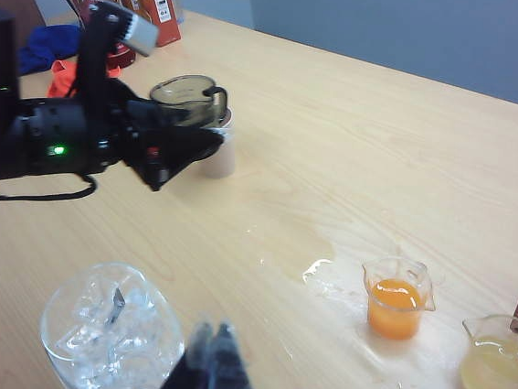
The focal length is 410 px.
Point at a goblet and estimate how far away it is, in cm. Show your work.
Pixel: (113, 330)
Endpoints: (39, 326), (179, 326)
Apparent span = 179 - 39 = 140 px
Actual span ≈ 8.5 cm
Distance = focal length * actual span / apparent span = 410 * 8.5 / 140 = 24.9 cm
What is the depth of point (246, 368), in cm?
40.5
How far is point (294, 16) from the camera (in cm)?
235.7
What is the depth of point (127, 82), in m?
0.916
